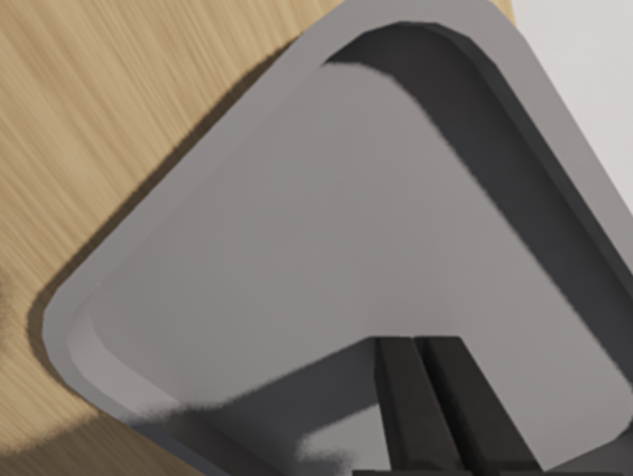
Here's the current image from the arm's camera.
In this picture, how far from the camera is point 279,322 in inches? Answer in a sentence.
I'd estimate 5.0 inches.
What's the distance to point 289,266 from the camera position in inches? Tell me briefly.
About 4.7 inches.
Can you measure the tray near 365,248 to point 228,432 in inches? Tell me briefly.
About 3.7 inches, straight-line.
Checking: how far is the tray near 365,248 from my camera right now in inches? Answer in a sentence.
The tray near 365,248 sits about 4.6 inches away.
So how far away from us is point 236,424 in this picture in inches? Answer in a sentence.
The depth is 5.9 inches.
